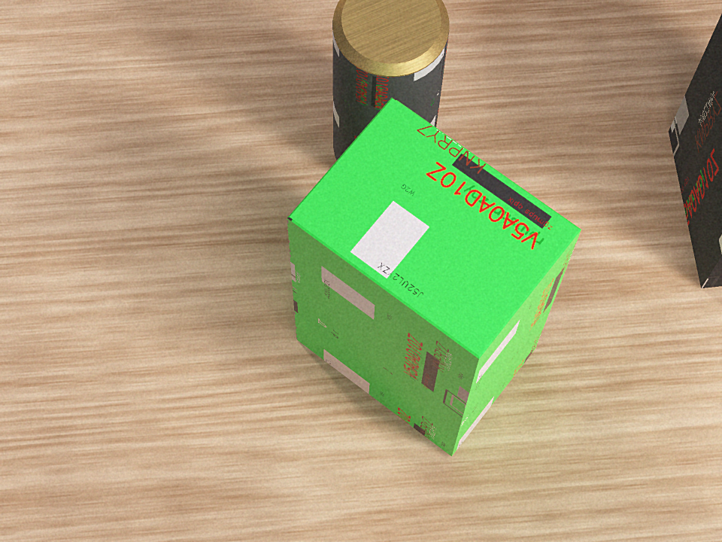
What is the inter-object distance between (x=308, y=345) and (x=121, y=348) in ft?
0.31

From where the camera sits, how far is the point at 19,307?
78.6 cm

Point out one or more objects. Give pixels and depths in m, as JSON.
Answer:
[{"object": "can", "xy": [386, 61], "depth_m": 0.688}]

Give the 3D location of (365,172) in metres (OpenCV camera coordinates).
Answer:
(0.002, -0.041, 0.640)

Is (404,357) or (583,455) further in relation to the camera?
(583,455)

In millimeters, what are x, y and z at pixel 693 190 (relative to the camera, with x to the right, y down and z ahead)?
(170, -41, 788)

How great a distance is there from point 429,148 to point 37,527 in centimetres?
27.4

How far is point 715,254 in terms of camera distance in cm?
76.1

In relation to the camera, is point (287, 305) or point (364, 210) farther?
point (287, 305)

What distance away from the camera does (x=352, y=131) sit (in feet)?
2.48

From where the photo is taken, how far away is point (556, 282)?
678 mm

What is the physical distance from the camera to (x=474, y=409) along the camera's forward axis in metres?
0.72

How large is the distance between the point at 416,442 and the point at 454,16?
0.24 metres

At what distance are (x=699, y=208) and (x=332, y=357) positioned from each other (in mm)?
201

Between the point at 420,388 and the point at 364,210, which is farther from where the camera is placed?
the point at 420,388

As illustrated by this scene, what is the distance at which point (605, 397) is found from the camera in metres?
0.77

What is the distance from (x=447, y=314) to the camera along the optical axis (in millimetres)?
618

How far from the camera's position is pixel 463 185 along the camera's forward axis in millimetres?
639
